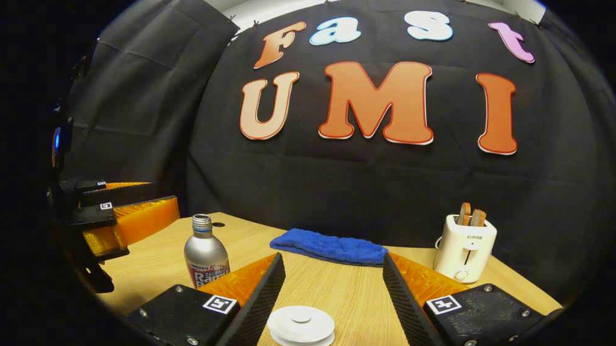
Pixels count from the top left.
Please estimate how far point x=341, y=296 lies from point x=338, y=164. Use m.
roughly 0.434 m
1.1 m: is point x=388, y=151 farther than that from the camera?
no
Which is nearer in depth, point x=410, y=203 or point x=180, y=156?
point x=410, y=203
Measure point x=393, y=57 to point x=410, y=203, straight line. Use m.
roughly 0.548 m
Tell me the distance from the viewpoint to point x=393, y=57. Use m.
roughly 0.503 m
